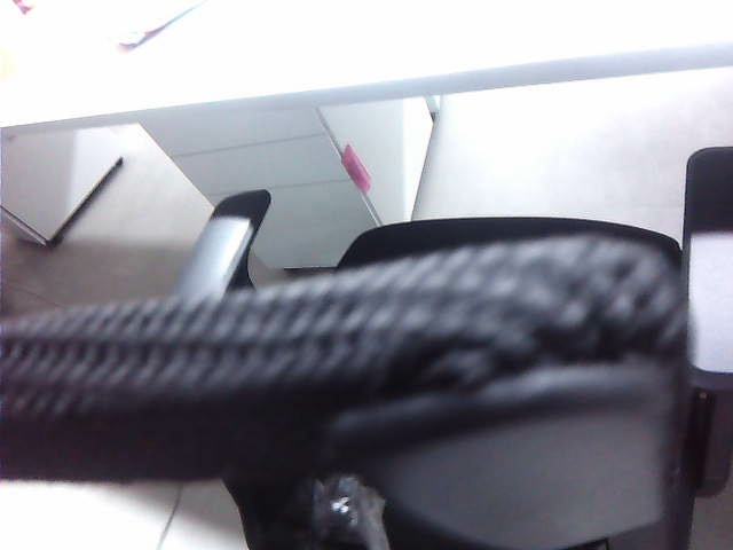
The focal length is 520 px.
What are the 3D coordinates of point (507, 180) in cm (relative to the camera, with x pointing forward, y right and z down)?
(150.1, 38.8, -26.7)

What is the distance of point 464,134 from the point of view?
167.6 centimetres

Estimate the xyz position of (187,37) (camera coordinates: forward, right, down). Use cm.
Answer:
(75.6, -26.8, -34.1)

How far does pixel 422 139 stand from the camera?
64.32 inches

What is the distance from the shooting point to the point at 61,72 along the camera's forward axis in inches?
34.34

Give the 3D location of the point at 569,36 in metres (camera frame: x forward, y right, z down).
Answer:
(0.440, 0.165, -0.199)

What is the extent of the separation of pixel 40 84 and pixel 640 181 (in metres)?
1.33

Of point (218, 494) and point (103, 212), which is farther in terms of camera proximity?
point (103, 212)

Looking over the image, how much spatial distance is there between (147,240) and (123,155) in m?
0.64

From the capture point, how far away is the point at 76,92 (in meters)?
0.79

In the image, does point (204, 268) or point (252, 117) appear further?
point (252, 117)

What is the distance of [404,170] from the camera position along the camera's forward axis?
1.47 metres

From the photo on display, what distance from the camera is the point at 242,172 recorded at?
1.22 meters

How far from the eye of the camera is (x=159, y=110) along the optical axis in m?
0.66

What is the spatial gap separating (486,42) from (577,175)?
41.46 inches

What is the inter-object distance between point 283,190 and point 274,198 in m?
0.05

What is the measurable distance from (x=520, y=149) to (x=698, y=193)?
113.9 centimetres

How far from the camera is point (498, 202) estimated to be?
4.815ft

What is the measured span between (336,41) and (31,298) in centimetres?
177.2

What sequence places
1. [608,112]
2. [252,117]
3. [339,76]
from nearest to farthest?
[339,76], [252,117], [608,112]

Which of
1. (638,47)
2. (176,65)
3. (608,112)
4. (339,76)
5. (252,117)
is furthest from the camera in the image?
(608,112)

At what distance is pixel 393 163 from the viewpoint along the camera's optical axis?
4.551ft
